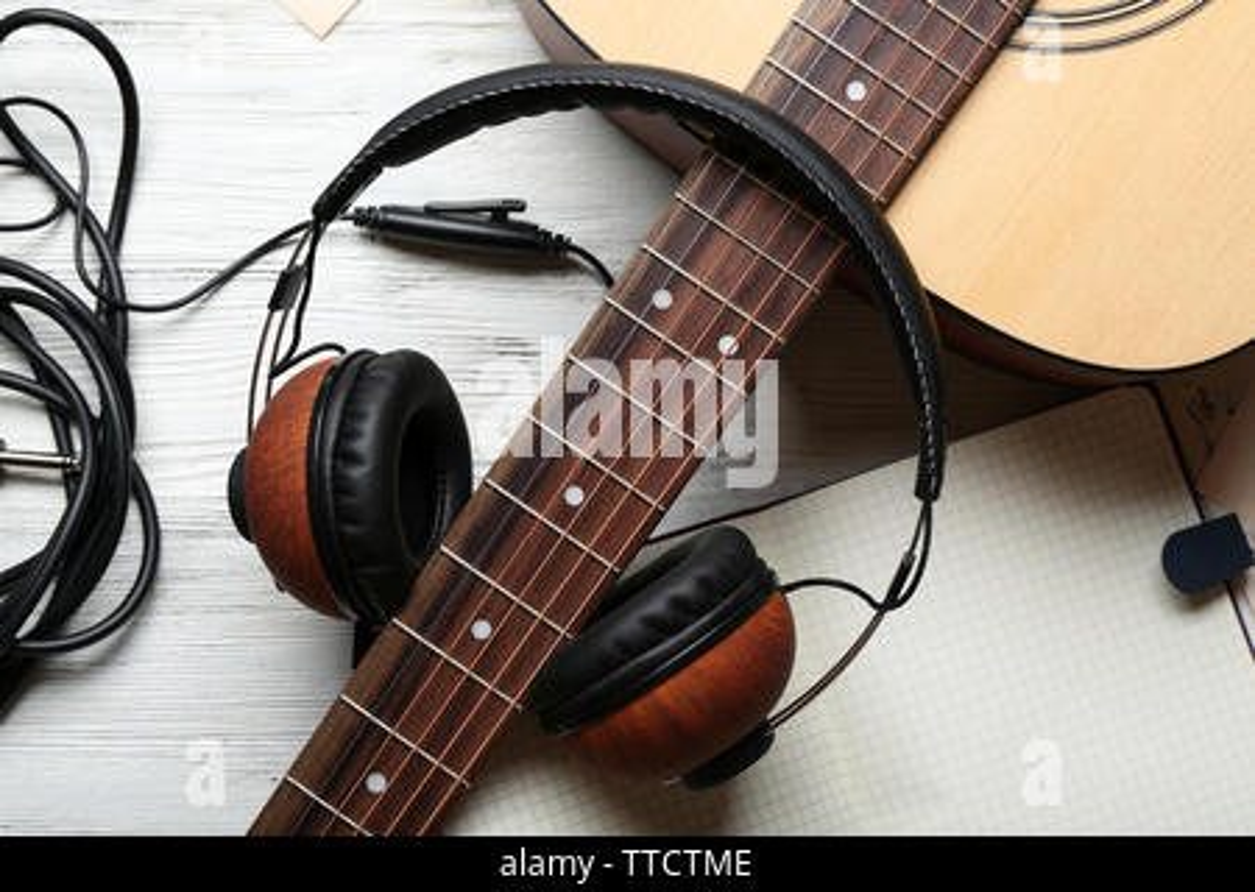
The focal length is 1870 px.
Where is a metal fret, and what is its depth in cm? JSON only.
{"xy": [868, 71], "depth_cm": 58.0}
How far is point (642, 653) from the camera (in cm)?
53.0
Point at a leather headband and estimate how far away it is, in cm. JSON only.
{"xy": [732, 137], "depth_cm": 52.7}
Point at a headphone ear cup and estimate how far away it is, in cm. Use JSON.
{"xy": [386, 478], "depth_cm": 53.0}
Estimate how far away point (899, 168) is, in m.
0.58
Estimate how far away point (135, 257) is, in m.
0.67
